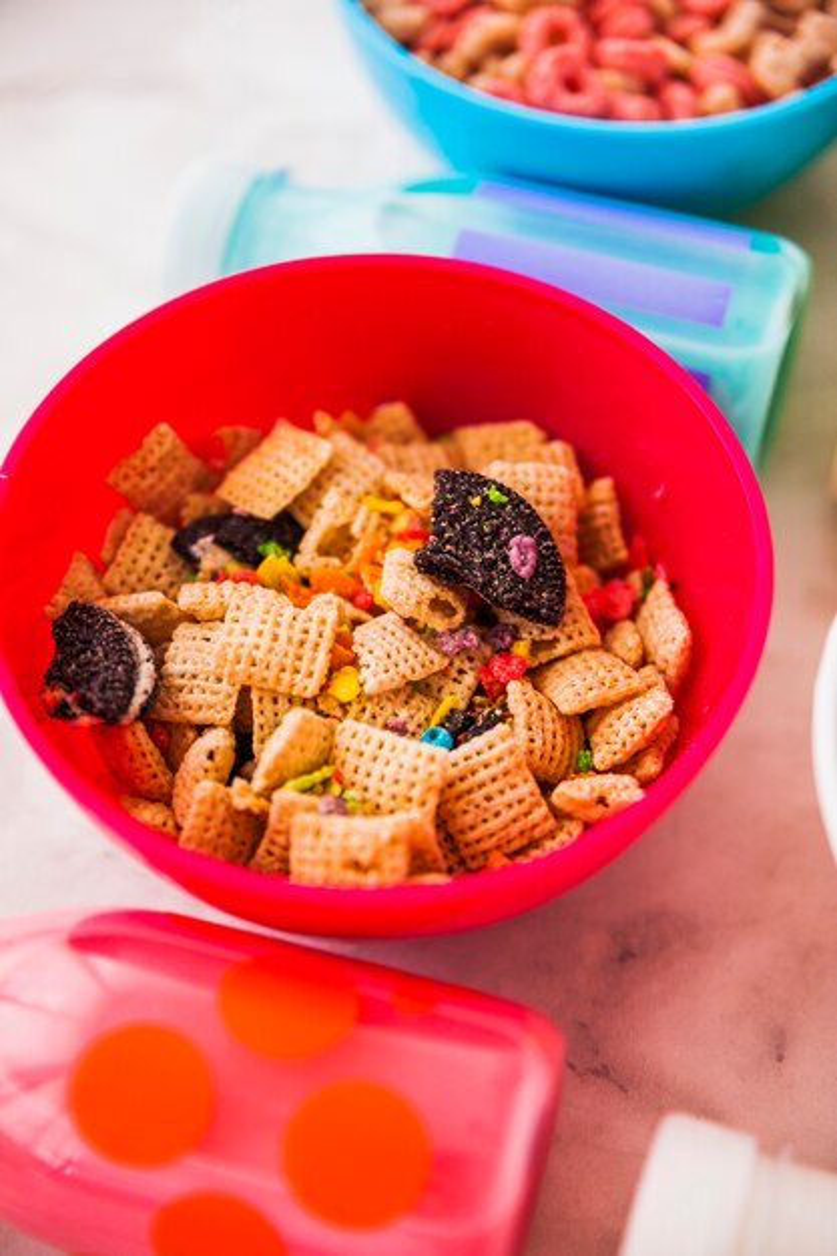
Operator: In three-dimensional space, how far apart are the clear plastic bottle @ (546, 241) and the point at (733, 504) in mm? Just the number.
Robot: 81
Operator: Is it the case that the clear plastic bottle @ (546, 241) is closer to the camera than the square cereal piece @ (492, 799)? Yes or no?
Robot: no
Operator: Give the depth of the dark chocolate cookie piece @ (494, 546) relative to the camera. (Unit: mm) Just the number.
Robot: 382
